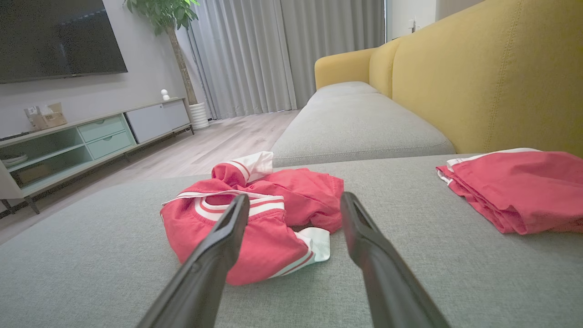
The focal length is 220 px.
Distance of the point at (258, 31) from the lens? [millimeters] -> 3350 millimeters
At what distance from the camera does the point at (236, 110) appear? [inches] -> 155.4 inches
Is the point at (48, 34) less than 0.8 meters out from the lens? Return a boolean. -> false
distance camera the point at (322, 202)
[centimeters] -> 25.2 centimeters
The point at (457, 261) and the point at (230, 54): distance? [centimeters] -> 413.6 centimeters
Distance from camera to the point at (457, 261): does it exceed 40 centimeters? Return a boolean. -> false
